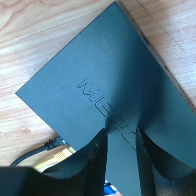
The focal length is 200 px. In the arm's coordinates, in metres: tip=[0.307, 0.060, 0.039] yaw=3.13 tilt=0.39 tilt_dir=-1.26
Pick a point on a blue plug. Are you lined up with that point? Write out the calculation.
Blue plug: pixel (110, 189)
Spot straight below the gripper: (122, 132)
Error right in the picture ≈ -0.013 m
Error up in the picture ≈ -0.078 m
Picture right, in the arm's axes = (cos(yaw), sin(yaw)) = (cos(3.13), sin(3.13)) = (-1.000, 0.012)
Picture up, in the arm's axes = (-sin(yaw), cos(yaw)) = (-0.012, -1.000)
Move = error right × picture right + error up × picture up = -0.013 × (-1.000, 0.012) + (-0.078) × (-0.012, -1.000) = (0.014, 0.078) m
Target = tip + move = (0.307, 0.060) + (0.014, 0.078) = (0.321, 0.138) m
Length of the move = √(0.014² + 0.078²) = 0.079 m
Lined up (within 0.02 m)? 0.079 ≥ 0.02, so no
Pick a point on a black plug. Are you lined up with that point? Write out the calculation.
Black plug: pixel (52, 143)
Spot straight below the gripper: (122, 132)
Error right in the picture ≈ -0.068 m
Error up in the picture ≈ -0.028 m
Picture right, in the arm's axes = (cos(yaw), sin(yaw)) = (cos(3.13), sin(3.13)) = (-1.000, 0.012)
Picture up, in the arm's axes = (-sin(yaw), cos(yaw)) = (-0.012, -1.000)
Move = error right × picture right + error up × picture up = -0.068 × (-1.000, 0.012) + (-0.028) × (-0.012, -1.000) = (0.068, 0.027) m
Target = tip + move = (0.307, 0.060) + (0.068, 0.027) = (0.375, 0.087) m
Length of the move = √(0.068² + 0.027²) = 0.073 m
Lined up (within 0.02 m)? 0.073 ≥ 0.02, so no
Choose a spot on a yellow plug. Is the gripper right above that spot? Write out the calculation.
Yellow plug: pixel (62, 152)
Spot straight below the gripper: (122, 132)
Error right in the picture ≈ -0.058 m
Error up in the picture ≈ -0.034 m
Picture right, in the arm's axes = (cos(yaw), sin(yaw)) = (cos(3.13), sin(3.13)) = (-1.000, 0.012)
Picture up, in the arm's axes = (-sin(yaw), cos(yaw)) = (-0.012, -1.000)
Move = error right × picture right + error up × picture up = -0.058 × (-1.000, 0.012) + (-0.034) × (-0.012, -1.000) = (0.058, 0.033) m
Target = tip + move = (0.307, 0.060) + (0.058, 0.033) = (0.365, 0.093) m
Length of the move = √(0.058² + 0.033²) = 0.067 m
Lined up (within 0.02 m)? 0.067 ≥ 0.02, so no
